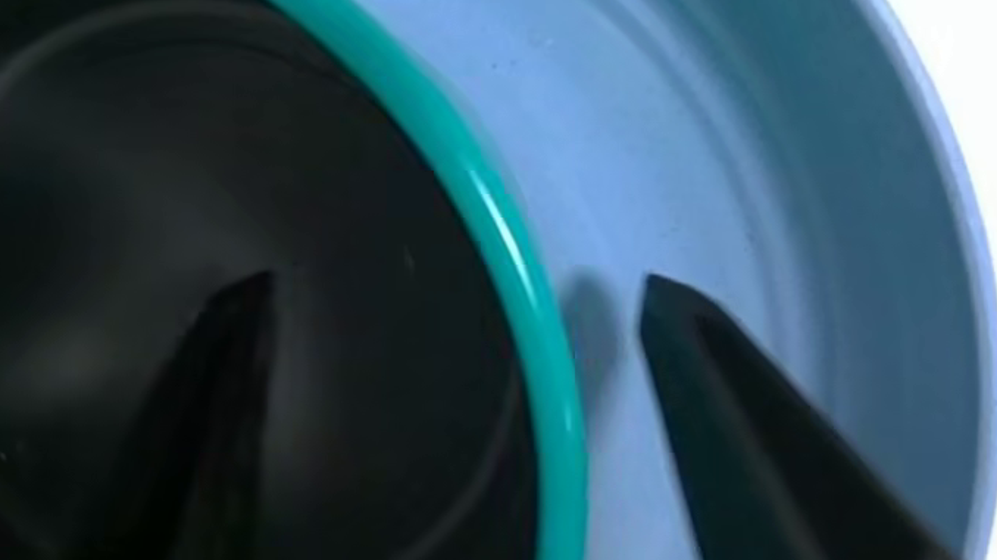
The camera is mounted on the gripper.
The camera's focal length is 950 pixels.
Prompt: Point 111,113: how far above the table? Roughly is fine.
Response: around 5 centimeters

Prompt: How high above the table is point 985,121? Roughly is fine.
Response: around 0 centimeters

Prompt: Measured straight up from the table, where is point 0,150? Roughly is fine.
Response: around 5 centimeters

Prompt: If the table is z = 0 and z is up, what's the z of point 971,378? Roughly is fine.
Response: around 2 centimeters

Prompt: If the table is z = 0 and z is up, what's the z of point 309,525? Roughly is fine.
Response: around 5 centimeters

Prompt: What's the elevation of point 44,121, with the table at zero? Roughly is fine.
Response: around 5 centimeters

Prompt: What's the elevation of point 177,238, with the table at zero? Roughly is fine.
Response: around 5 centimeters

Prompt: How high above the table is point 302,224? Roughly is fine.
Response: around 5 centimeters

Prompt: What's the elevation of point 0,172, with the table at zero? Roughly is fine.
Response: around 5 centimeters

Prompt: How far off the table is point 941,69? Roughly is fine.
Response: around 0 centimeters

